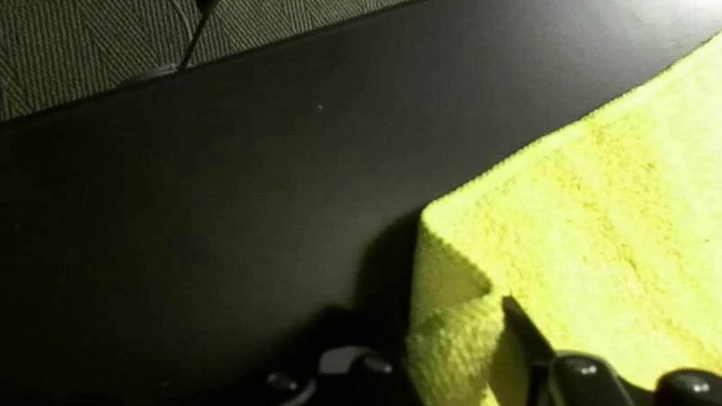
Question: Is the cloth at 717,181 located more distant from the camera compared to point 524,252? Reply YES or NO.
Answer: YES

Question: how about point 128,169, is it farther than 10 cm from the camera
Reply YES or NO.
Answer: YES

Question: Estimate depth: point 166,224. [cm]
Answer: 15.6

Question: how far apart point 166,224 and the cloth at 717,181
[cm]
Answer: 20.5

